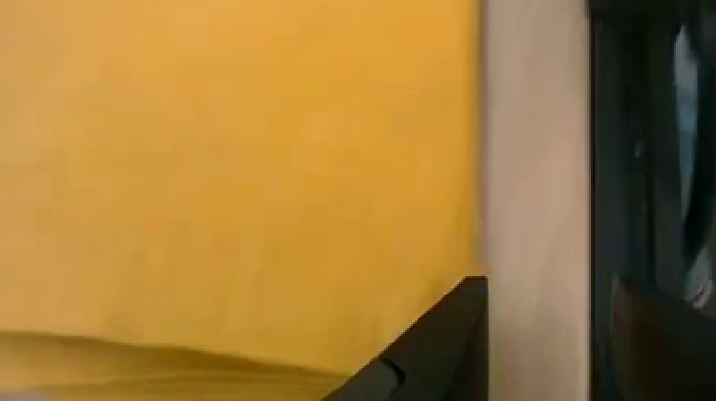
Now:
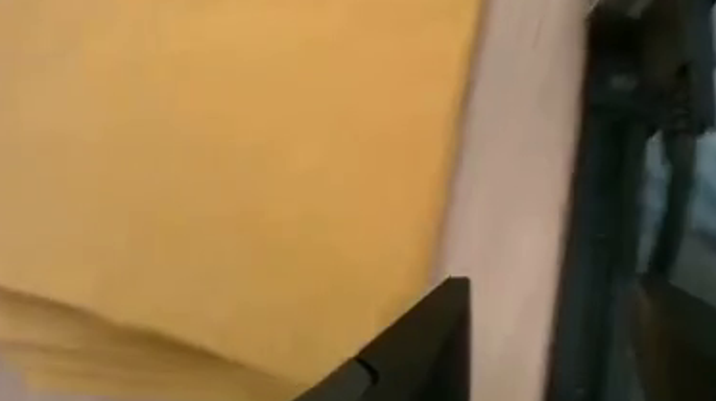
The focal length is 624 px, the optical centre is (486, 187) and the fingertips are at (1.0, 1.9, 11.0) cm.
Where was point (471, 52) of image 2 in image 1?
out of view
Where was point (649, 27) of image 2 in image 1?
out of view
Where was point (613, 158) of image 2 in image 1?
[635, 76]
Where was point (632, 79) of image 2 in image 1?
out of view
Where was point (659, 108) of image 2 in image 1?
out of view
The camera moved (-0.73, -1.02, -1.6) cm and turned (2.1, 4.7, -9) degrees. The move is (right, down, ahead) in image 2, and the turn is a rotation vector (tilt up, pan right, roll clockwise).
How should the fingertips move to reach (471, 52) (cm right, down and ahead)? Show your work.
In image 1: out of view, so can't triangulate
Depth by eye ~ 17.6 cm
Right of the camera = (x - centre x) * depth / focal length = (471 - 486) * 17.6 / 624 = -0.4 cm
Down from the camera = (y - centre y) * depth / focal length = (52 - 187) * 17.6 / 624 = -3.8 cm
Offset = (right, down, depth) - fingertips = (-0.4, -3.8, 17.6) - (1.0, 1.9, 11.0) = (-1.4, -5.7, 6.6) cm
Between the fingers? no
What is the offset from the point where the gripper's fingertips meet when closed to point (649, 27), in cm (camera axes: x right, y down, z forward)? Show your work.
In image 1: out of view, so can't triangulate
Depth by eye ~ 14.9 cm
Right of the camera = (x - centre x) * depth / focal length = (649 - 486) * 14.9 / 624 = 3.9 cm
Down from the camera = (y - centre y) * depth / focal length = (27 - 187) * 14.9 / 624 = -3.8 cm
Offset = (right, down, depth) - fingertips = (3.9, -3.8, 14.9) - (1.0, 1.9, 11.0) = (2.9, -5.7, 3.9) cm
Between the fingers? no
